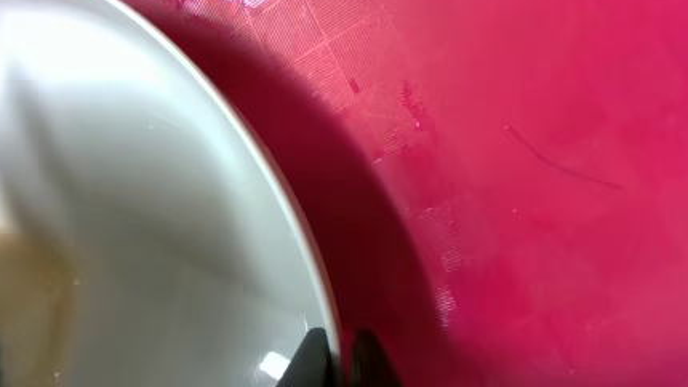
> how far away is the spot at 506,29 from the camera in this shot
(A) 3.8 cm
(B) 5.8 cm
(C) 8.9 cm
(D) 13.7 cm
(C)
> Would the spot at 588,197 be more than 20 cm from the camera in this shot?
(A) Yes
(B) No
(B)
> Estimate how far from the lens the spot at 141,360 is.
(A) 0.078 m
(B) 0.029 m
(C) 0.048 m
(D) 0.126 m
(D)
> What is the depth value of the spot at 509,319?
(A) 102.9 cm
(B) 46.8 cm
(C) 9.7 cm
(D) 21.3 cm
(C)
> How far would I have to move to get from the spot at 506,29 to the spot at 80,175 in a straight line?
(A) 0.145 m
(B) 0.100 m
(B)
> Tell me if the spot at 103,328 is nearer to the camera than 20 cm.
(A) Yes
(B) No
(A)
